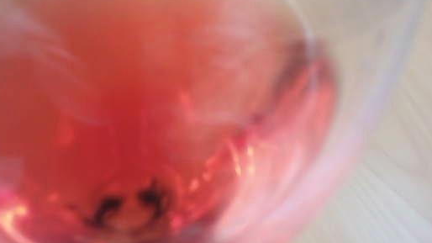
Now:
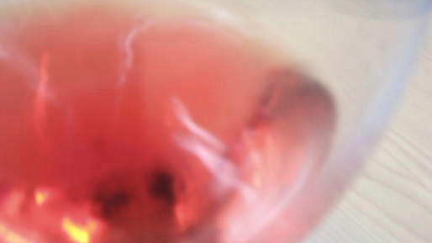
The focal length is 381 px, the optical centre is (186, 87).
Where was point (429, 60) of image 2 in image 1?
out of view
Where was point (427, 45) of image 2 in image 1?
out of view
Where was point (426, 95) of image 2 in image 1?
out of view
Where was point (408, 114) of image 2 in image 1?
out of view
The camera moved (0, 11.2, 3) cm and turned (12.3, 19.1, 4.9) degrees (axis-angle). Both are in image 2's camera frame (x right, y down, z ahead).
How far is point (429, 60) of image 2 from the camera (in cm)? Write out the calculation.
Same point in image 1: out of view, so can't triangulate
Depth by eye ≈ 37.1 cm
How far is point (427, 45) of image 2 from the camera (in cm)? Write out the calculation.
Same point in image 1: out of view, so can't triangulate
Depth by eye ≈ 39.9 cm
